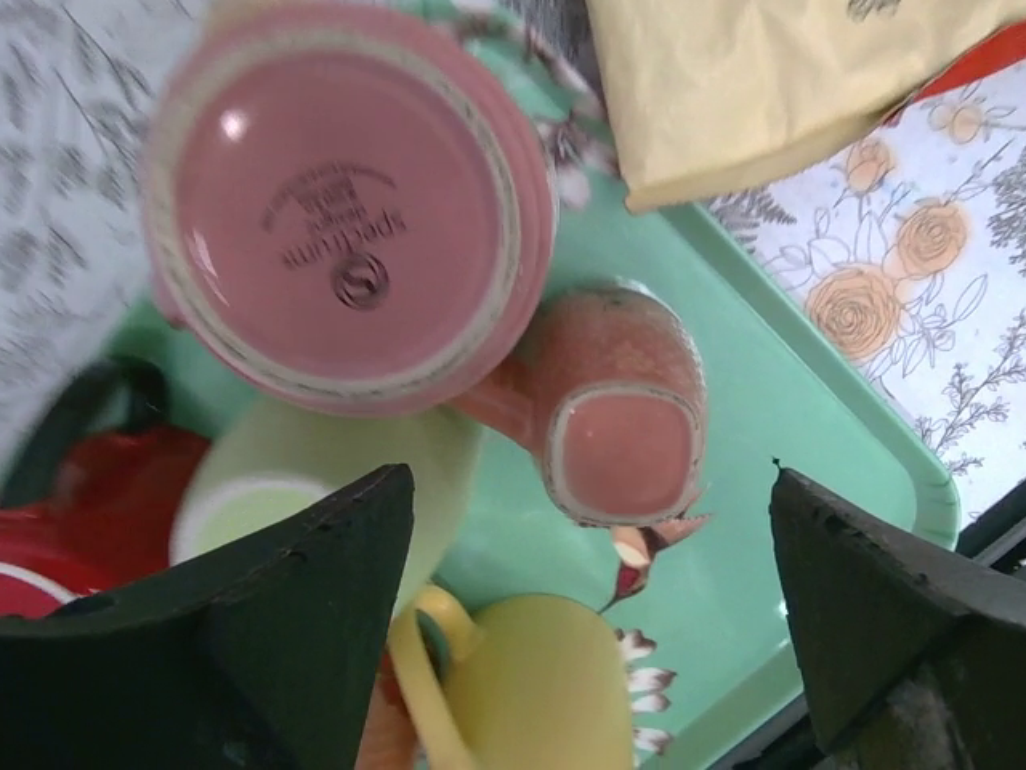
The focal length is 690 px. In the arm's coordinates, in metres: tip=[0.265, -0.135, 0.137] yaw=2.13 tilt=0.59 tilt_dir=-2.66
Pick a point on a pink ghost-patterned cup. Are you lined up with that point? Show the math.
Pink ghost-patterned cup: at (595, 397)
Going straight down, the gripper lands at: (581, 424)
Offset right in the picture ≈ 0.004 m
Offset up in the picture ≈ 0.007 m
Picture right, in the arm's axes = (cos(yaw), sin(yaw)) = (cos(2.13), sin(2.13)) = (-0.531, 0.848)
Picture up, in the arm's axes = (-sin(yaw), cos(yaw)) = (-0.848, -0.531)
Move = offset right × picture right + offset up × picture up = 0.004 × (-0.531, 0.848) + 0.007 × (-0.848, -0.531) = (-0.008, 0.000) m
New position = tip + move = (0.265, -0.135) + (-0.008, 0.000) = (0.257, -0.135) m
Distance to move = √((-0.008)² + 0.000²) = 0.008 m
Lined up (within 0.02 m)? 0.008 < 0.02, so yes
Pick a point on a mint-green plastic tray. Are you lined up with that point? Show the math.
Mint-green plastic tray: at (799, 413)
Going straight down, the gripper lands at: (581, 424)
Offset right in the picture ≈ 0.092 m
Offset up in the picture ≈ -0.027 m
Picture right, in the arm's axes = (cos(yaw), sin(yaw)) = (cos(2.13), sin(2.13)) = (-0.531, 0.848)
Picture up, in the arm's axes = (-sin(yaw), cos(yaw)) = (-0.848, -0.531)
Move = offset right × picture right + offset up × picture up = 0.092 × (-0.531, 0.848) + (-0.027) × (-0.848, -0.531) = (-0.026, 0.092) m
New position = tip + move = (0.265, -0.135) + (-0.026, 0.092) = (0.239, -0.043) m
Distance to move = √((-0.026)² + 0.092²) = 0.096 m
Lined up (within 0.02 m)? 0.096 ≥ 0.02, so no
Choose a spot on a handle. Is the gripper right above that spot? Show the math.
Handle: at (114, 372)
Going straight down, the gripper lands at: (581, 424)
Offset right in the picture ≈ -0.159 m
Offset up in the picture ≈ -0.001 m
Picture right, in the arm's axes = (cos(yaw), sin(yaw)) = (cos(2.13), sin(2.13)) = (-0.531, 0.848)
Picture up, in the arm's axes = (-sin(yaw), cos(yaw)) = (-0.848, -0.531)
Move = offset right × picture right + offset up × picture up = -0.159 × (-0.531, 0.848) + (-0.001) × (-0.848, -0.531) = (0.085, -0.134) m
New position = tip + move = (0.265, -0.135) + (0.085, -0.134) = (0.350, -0.269) m
Distance to move = √(0.085² + (-0.134)²) = 0.159 m
Lined up (within 0.02 m)? 0.159 ≥ 0.02, so no
